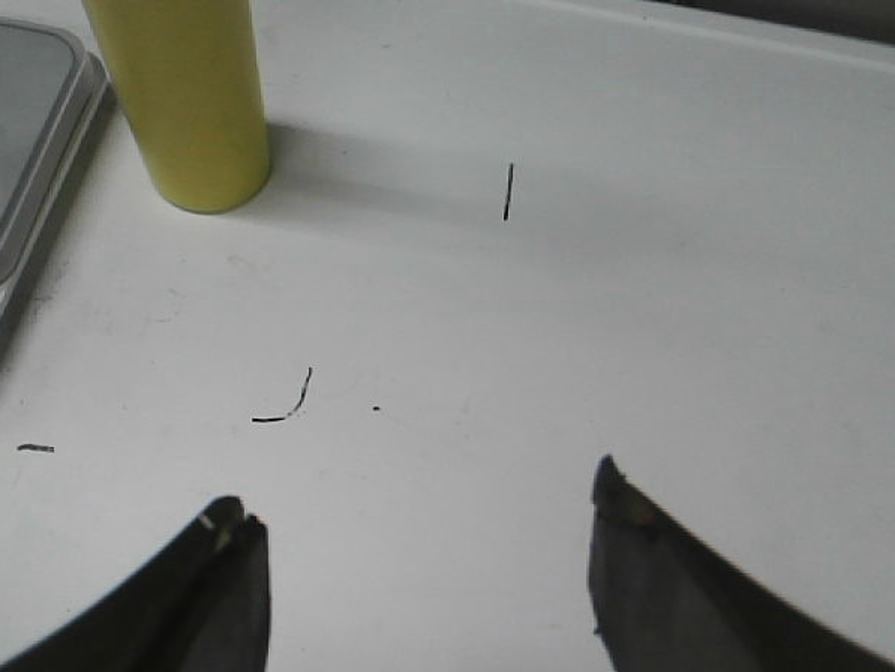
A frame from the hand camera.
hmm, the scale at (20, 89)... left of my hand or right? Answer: Left.
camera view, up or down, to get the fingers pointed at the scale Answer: Up.
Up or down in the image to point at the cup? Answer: Up.
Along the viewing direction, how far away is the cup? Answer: Approximately 28.7cm.
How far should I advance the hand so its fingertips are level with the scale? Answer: Approximately 27.8cm.
